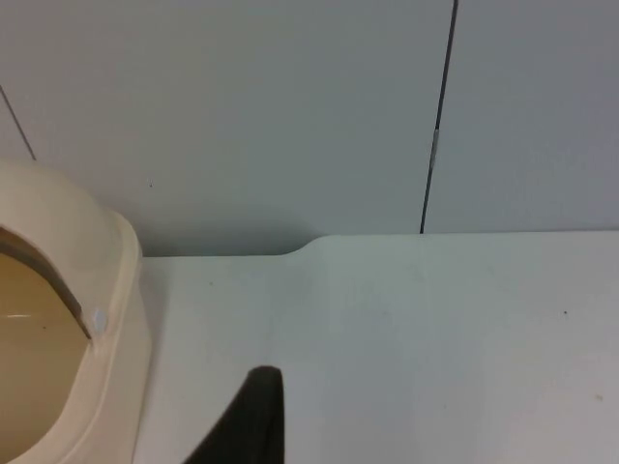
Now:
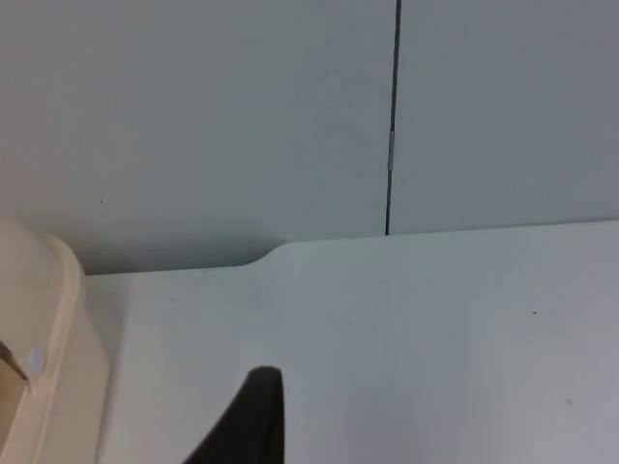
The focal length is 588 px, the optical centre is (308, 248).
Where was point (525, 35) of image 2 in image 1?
[572, 42]
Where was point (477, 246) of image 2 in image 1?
[509, 248]
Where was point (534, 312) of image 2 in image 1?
[564, 313]
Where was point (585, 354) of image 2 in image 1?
[614, 354]
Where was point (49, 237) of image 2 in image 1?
[111, 211]
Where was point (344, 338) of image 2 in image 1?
[379, 328]
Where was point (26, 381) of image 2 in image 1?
[89, 340]
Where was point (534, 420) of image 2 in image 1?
[563, 412]
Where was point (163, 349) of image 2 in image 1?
[204, 328]
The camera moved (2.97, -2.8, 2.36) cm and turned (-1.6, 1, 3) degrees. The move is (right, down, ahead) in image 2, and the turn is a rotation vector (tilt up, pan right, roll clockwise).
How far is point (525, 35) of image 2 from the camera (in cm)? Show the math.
In image 1: (572, 42)
Lens distortion: small
Corrected for the turn = (572, 42) rotated by (1.6, -1, -3) degrees = (551, 12)
Parallax in x = 551 − 525 = 26 px
Pixels from centre = 551 − 308 = 243 px
Depth = (focal length × move right − pixels from centre × move ahead) ÷ parallax = (588 × 2.97 − 243 × 2.36) ÷ 26 = (1746.36 − 573.48) ÷ 26 = 1172.88 ÷ 26 = 45.1 cm
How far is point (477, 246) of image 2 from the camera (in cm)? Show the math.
In image 1: (509, 248)
Lens distortion: small
Corrected for the turn = (509, 248) rotated by (1.6, -1, -3) degrees = (497, 221)
Parallax in y = 221 − 246 = -25 px
Pixels from centre = 221 − 248 = -27 px
Depth = (focal length × move down − pixels from centre × move ahead) ÷ parallax = (588 × (-2.8) − (-27) × 2.36) ÷ (-25) = (-1646.4 − (-63.72)) ÷ (-25) = -1582.68 ÷ (-25) = 63.3 cm
